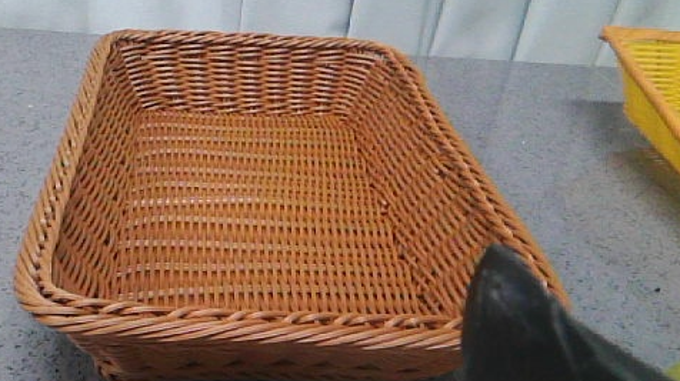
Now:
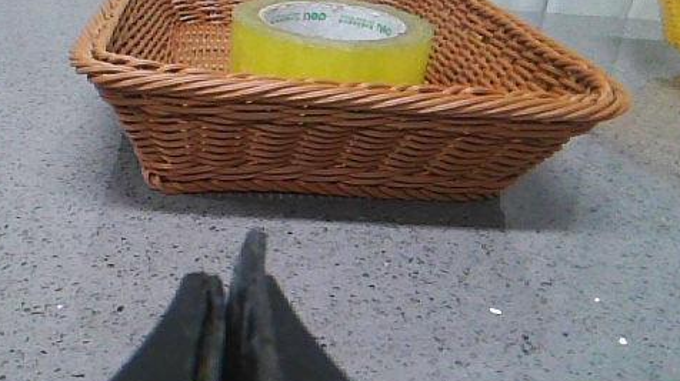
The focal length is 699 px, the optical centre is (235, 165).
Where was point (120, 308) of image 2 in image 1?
out of view
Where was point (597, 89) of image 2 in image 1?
hidden
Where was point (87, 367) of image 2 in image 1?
out of view
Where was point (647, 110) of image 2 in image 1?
[602, 220]
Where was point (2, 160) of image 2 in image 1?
out of view
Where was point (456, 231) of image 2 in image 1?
out of view
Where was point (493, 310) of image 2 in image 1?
out of view
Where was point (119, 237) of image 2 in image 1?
out of view
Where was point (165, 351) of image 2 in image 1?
on the gripper
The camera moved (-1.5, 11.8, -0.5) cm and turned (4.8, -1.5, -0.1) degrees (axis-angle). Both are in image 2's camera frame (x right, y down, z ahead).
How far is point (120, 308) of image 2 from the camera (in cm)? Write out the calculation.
In image 1: out of view, so can't triangulate
Depth ≈ 24.7 cm
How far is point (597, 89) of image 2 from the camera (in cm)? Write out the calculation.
In image 1: hidden, so can't triangulate
Depth ≈ 30.6 cm
